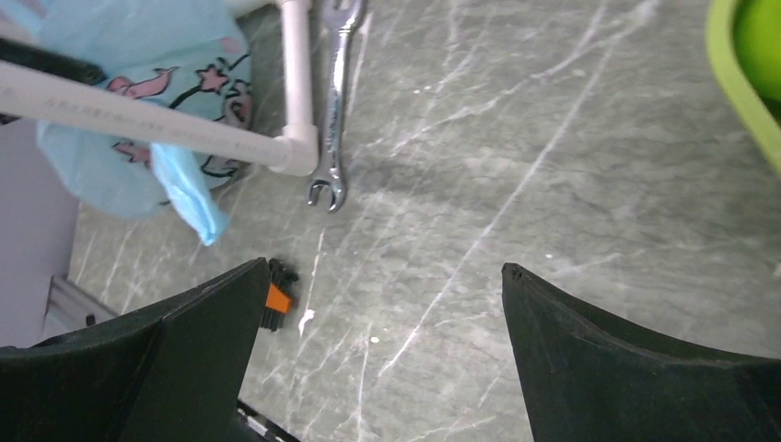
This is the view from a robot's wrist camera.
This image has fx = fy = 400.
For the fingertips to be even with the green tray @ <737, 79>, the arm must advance 8.7 centimeters.
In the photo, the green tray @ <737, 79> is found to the right of the gripper.
